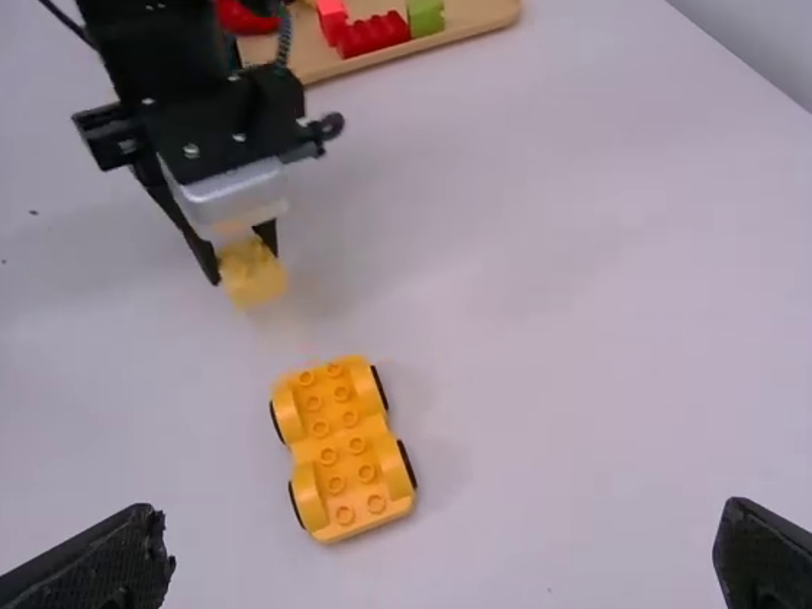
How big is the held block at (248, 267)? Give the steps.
True size ≈ 3.8 cm
Endpoints: (236, 242), (266, 302)
Size in the image = sqrt((266 - 236)^2 + (302 - 242)^2) = 67 px
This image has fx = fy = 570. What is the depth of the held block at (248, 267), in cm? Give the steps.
Depth = focal length * true size / size in the image = 570 * 3.8 / 67 = 32.3 cm
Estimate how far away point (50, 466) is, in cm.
31.8
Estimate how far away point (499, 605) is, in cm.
26.9
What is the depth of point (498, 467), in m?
0.305
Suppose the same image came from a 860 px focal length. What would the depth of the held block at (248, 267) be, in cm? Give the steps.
Depth = focal length * true size / size in the image = 860 * 3.8 / 67 = 48.8 cm
